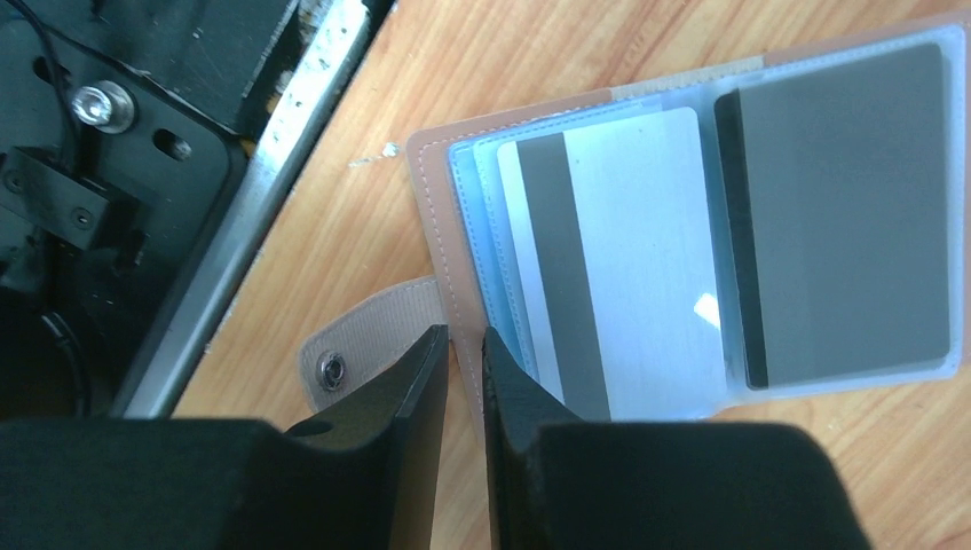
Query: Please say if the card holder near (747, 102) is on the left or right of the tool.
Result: right
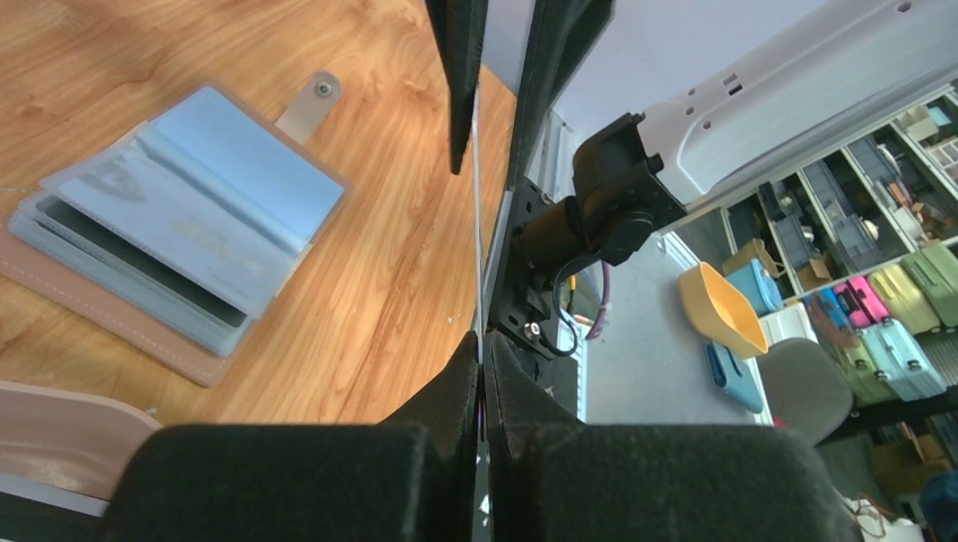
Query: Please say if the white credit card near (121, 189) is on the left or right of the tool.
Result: left
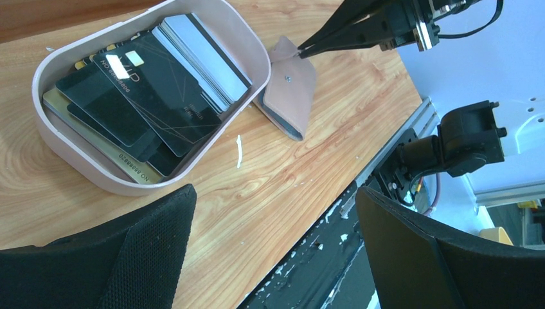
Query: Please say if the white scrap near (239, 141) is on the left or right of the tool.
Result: left
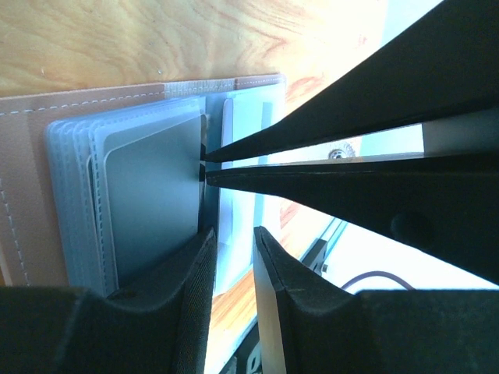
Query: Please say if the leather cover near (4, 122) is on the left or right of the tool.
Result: left
